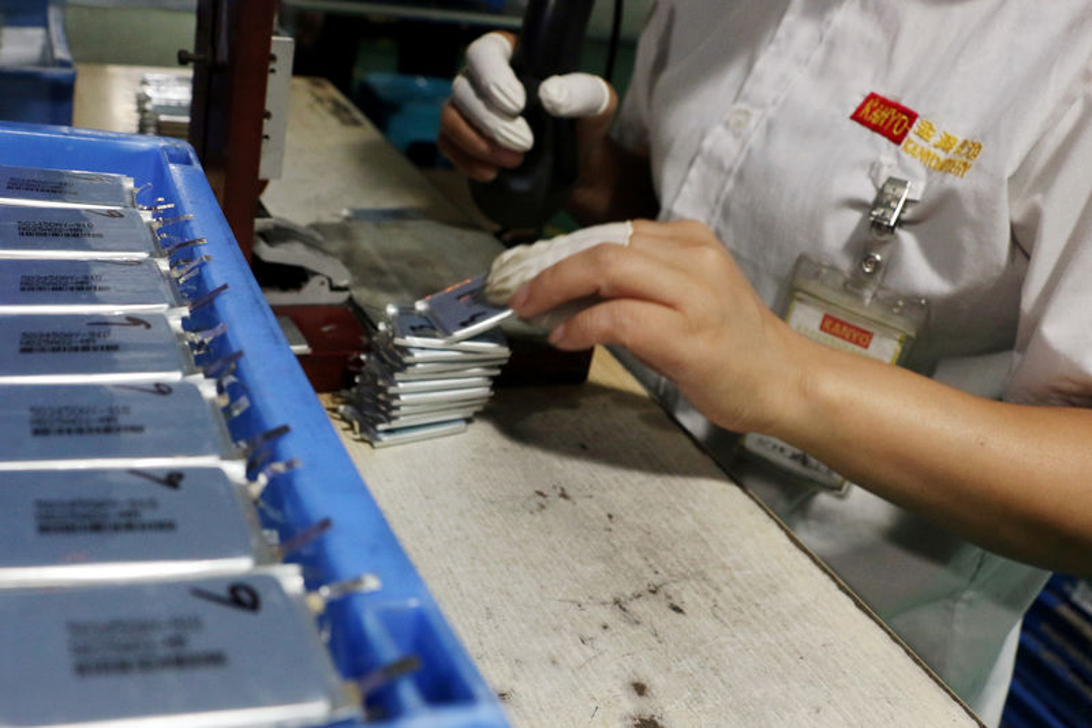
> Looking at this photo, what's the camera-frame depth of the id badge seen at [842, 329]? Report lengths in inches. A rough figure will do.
Approximately 27 in.
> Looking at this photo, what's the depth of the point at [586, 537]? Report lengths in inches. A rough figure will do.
Approximately 23 in.
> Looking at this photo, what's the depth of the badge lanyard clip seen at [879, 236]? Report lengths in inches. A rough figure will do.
Approximately 27 in.
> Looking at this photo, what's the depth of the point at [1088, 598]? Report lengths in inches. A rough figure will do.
Approximately 39 in.
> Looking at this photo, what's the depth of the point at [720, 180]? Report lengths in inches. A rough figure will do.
Approximately 30 in.
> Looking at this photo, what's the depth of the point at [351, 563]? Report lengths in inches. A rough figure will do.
Approximately 15 in.
